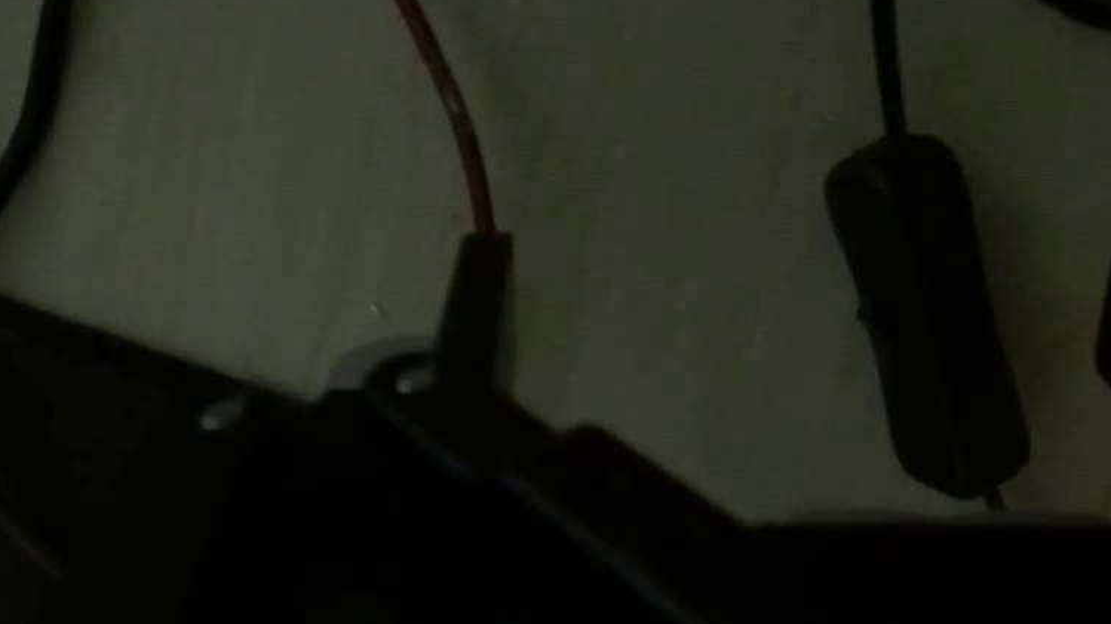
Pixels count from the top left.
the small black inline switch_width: 20 mm
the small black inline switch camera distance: 167 mm
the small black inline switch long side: 58 mm
